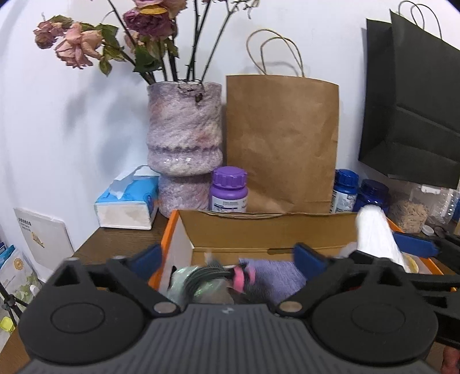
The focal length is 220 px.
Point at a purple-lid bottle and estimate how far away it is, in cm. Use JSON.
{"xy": [229, 190], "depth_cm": 33.1}
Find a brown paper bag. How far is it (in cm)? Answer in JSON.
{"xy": [283, 121], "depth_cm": 33.0}
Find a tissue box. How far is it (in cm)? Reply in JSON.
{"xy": [134, 211], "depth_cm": 32.9}
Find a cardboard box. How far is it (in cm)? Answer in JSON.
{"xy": [232, 236], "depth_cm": 29.8}
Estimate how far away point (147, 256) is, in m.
0.116
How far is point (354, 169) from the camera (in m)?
0.417
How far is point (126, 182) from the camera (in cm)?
35.3
